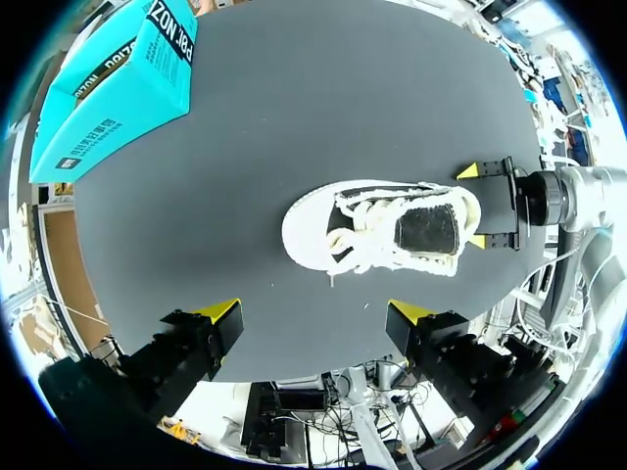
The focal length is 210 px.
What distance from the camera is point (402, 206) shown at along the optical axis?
6.81 inches

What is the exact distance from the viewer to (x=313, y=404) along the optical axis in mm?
808

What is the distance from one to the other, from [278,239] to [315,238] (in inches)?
2.53

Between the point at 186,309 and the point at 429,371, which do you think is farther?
the point at 186,309

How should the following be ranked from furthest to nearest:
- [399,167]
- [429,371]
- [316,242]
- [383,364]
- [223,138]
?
1. [383,364]
2. [399,167]
3. [223,138]
4. [316,242]
5. [429,371]

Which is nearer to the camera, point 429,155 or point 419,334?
point 419,334

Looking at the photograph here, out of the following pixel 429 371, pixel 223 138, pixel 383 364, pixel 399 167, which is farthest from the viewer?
pixel 383 364

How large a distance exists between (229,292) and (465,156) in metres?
0.425

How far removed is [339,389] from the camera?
917 mm

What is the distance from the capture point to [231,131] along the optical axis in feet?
0.764

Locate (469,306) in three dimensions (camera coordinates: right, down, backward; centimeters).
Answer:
(30.5, 15.2, -30.4)

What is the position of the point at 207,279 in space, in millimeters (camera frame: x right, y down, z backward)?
(-151, 69, -255)

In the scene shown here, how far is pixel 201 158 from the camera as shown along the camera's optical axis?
0.766 ft

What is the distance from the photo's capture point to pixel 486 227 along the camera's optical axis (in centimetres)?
28.4

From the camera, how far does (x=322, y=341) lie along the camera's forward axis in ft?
0.927

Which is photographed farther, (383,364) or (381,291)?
(383,364)

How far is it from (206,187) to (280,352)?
26.4 centimetres

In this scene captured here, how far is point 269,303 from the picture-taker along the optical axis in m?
0.267

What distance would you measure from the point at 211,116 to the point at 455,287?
0.468 metres

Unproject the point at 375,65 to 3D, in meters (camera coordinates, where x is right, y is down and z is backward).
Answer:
(0.092, -0.253, -0.233)

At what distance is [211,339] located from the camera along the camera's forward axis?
8.0 centimetres

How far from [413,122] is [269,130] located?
0.671 feet

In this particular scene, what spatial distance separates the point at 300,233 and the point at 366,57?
28.8 cm
